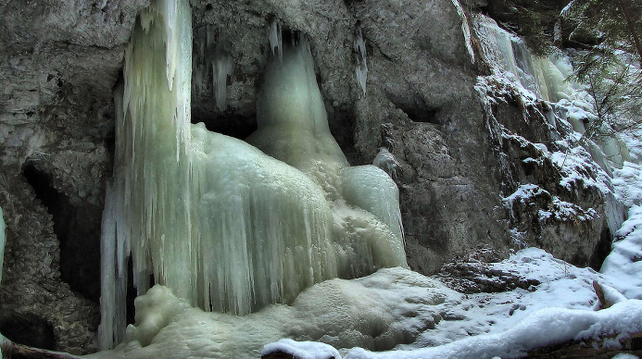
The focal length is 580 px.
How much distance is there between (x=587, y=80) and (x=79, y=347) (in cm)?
1388

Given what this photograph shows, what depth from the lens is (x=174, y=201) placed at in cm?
719

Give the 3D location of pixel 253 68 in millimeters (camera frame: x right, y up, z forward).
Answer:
(-1115, 1825, 9596)

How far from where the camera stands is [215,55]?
9.21 m

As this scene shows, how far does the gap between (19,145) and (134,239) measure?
192 cm

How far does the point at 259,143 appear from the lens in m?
9.27

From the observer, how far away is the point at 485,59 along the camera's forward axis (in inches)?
469

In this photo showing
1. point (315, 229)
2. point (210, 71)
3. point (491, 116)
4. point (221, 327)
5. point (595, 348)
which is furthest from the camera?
point (491, 116)

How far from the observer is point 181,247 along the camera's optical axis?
698 centimetres

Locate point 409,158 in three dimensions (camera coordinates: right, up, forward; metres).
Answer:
(1.57, 0.37, 10.36)

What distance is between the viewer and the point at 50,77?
7.47 m

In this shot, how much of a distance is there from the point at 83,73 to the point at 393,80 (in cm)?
530

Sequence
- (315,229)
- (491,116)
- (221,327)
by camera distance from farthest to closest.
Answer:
(491,116), (315,229), (221,327)

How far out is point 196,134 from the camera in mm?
7852

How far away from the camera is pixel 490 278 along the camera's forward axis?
9123mm

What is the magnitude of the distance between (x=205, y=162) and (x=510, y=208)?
19.3 feet

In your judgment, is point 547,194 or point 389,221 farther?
point 547,194

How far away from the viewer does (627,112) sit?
15221 mm

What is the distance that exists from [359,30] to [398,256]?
12.7 ft

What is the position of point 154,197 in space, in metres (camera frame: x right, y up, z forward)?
(-2.06, -0.22, 7.18)

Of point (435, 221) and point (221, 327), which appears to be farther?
point (435, 221)

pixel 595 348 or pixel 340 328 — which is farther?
pixel 340 328

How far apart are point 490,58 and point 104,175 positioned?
858 cm
